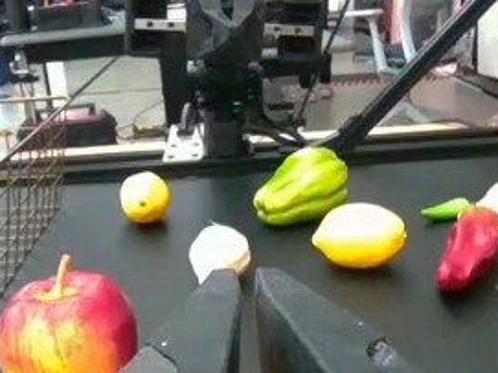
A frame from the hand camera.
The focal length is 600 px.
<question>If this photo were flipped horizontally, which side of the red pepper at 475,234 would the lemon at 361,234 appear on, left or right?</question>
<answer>right</answer>
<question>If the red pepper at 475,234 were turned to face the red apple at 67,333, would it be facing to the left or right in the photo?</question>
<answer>left</answer>
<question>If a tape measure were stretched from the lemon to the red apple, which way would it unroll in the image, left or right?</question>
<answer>left</answer>
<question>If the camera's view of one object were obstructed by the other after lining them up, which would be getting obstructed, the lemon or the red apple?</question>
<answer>the lemon</answer>
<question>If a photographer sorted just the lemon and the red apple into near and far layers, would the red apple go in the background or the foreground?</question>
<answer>the foreground</answer>
